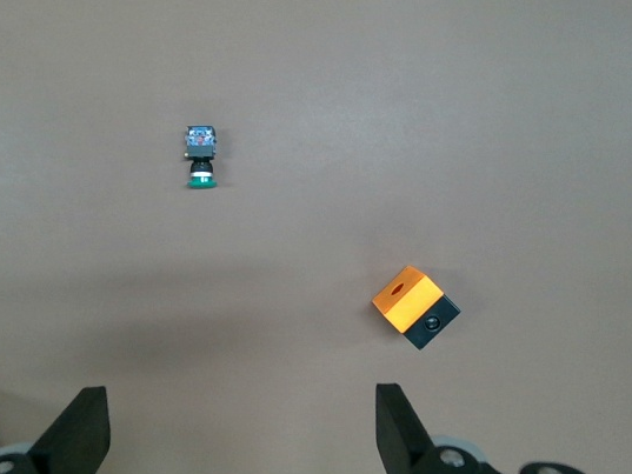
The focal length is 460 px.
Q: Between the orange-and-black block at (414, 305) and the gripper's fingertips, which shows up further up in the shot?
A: In the shot, the orange-and-black block at (414, 305) appears further up.
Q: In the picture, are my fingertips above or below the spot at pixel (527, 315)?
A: In the picture, the fingertips are below the spot at pixel (527, 315).
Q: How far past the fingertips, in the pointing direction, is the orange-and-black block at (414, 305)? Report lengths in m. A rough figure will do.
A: Around 0.39 m to go.
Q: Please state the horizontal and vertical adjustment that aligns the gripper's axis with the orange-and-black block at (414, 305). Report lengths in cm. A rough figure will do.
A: Go 19 cm to the right and 8 cm down.
